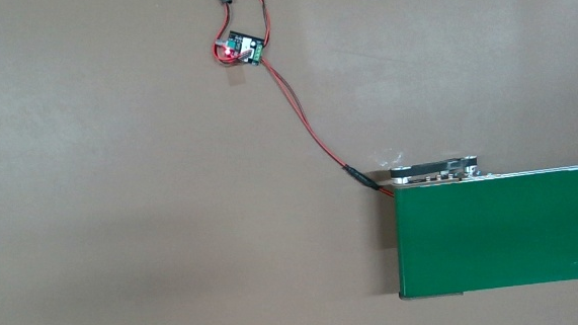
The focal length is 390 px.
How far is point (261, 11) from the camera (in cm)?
53.0
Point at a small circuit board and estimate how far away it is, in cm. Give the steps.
Position in the image: (246, 47)
Endpoints: (225, 42), (261, 53)
Apparent size = sqrt((261 - 225)^2 + (53 - 42)^2) = 38 px
Actual size ≈ 5.1 cm
Distance = focal length * actual size / apparent size = 390 * 5.1 / 38 = 52.3 cm
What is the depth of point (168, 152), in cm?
56.9
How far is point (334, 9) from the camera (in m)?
0.526
